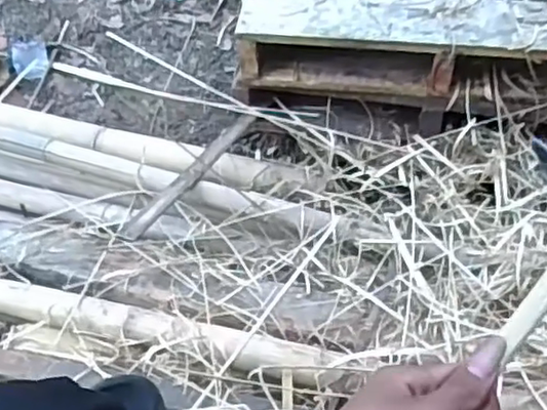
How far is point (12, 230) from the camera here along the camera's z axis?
109.3cm

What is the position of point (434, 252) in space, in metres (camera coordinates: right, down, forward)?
(0.216, 0.064, 0.921)

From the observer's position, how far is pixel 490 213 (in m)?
0.996

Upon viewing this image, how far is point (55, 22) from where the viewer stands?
157.2cm

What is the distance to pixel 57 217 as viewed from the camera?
3.631ft

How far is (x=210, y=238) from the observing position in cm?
103.9

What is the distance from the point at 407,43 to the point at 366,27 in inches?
2.85

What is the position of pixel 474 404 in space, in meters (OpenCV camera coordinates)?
(0.095, 0.095, 0.326)

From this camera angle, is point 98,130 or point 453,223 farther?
point 98,130

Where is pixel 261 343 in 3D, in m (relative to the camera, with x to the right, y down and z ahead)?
(-0.015, 0.172, 0.843)

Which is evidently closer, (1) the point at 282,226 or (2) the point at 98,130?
(1) the point at 282,226

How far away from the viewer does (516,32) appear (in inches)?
40.00

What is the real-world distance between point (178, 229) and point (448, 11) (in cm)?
53.4

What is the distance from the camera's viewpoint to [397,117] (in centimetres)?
119.9

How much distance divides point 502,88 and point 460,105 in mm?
67

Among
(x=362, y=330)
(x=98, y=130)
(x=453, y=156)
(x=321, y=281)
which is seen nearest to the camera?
(x=362, y=330)

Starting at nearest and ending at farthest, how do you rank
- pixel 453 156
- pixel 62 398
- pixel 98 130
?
1. pixel 62 398
2. pixel 453 156
3. pixel 98 130

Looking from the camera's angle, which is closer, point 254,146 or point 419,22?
point 419,22

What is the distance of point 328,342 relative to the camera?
0.844 metres

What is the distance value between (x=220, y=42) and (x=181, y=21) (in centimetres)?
11.6

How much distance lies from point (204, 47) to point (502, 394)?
1.041 meters

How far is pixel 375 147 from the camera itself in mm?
1170

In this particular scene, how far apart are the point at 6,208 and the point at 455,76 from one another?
2.540ft
